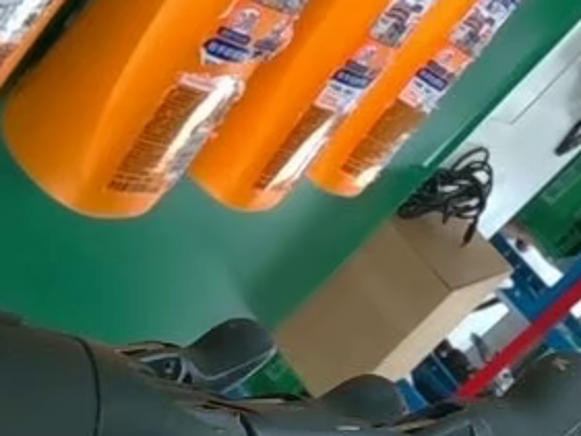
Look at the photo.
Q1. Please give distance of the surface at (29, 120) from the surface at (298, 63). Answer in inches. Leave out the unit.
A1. 5.6

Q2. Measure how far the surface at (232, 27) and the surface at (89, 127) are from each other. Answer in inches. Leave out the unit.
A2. 2.9

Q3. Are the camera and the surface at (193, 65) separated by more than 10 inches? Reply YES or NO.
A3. YES

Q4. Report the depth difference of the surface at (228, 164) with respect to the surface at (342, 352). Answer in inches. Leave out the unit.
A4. -18.5

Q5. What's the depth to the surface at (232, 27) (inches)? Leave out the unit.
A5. 15.1

